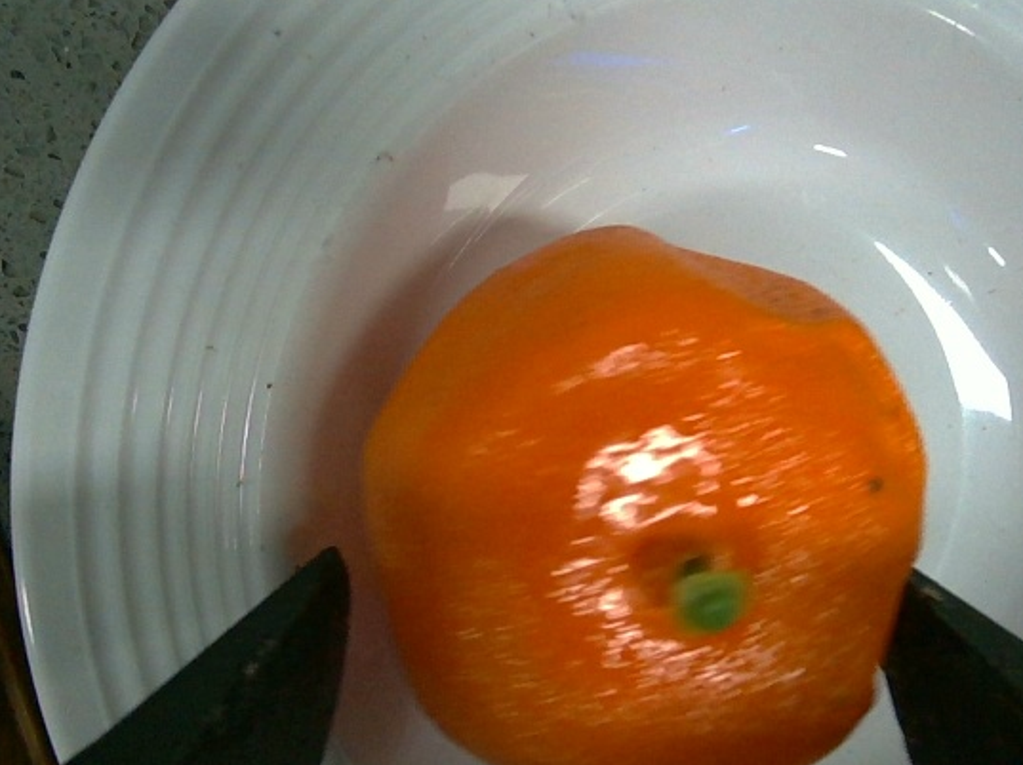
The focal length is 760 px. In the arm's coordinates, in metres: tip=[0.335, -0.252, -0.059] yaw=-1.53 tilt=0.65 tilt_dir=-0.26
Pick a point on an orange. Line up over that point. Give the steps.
Orange: pixel (644, 459)
Where the gripper would land: (609, 578)
Gap right in the picture ≈ -0.003 m
Gap up in the picture ≈ 0.014 m
Picture right, in the arm's axes = (cos(yaw), sin(yaw)) = (cos(-1.53), sin(-1.53)) = (0.041, -0.999)
Picture up, in the arm's axes = (-sin(yaw), cos(yaw)) = (0.999, 0.041)
Move = gap right · picture right + gap up · picture up = -0.003 · (0.041, -0.999) + 0.014 · (0.999, 0.041) = (0.014, 0.004) m
New position = tip + move = (0.335, -0.252) + (0.014, 0.004) = (0.349, -0.248) m
Length of the move = √(0.014² + 0.004²) = 0.015 m
Lined up before moving (within 0.02 m)? 0.015 < 0.02, so yes
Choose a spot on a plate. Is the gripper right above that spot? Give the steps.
Plate: pixel (328, 149)
Where the gripper would land: (609, 578)
Gap right in the picture ≈ -0.039 m
Gap up in the picture ≈ 0.056 m
Picture right, in the arm's axes = (cos(yaw), sin(yaw)) = (cos(-1.53), sin(-1.53)) = (0.041, -0.999)
Picture up, in the arm's axes = (-sin(yaw), cos(yaw)) = (0.999, 0.041)
Move = gap right · picture right + gap up · picture up = -0.039 · (0.041, -0.999) + 0.056 · (0.999, 0.041) = (0.054, 0.041) m
New position = tip + move = (0.335, -0.252) + (0.054, 0.041) = (0.389, -0.211) m
Length of the move = √(0.054² + 0.041²) = 0.068 m
Lined up (within 0.02 m)? 0.068 ≥ 0.02, so no
